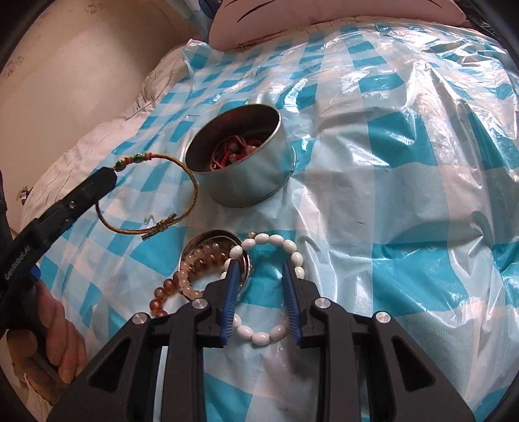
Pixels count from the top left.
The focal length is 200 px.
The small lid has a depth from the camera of one hundred thirty-three millimetres.
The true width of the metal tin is eighty-five millimetres.
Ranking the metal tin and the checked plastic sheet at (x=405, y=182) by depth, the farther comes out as the metal tin.
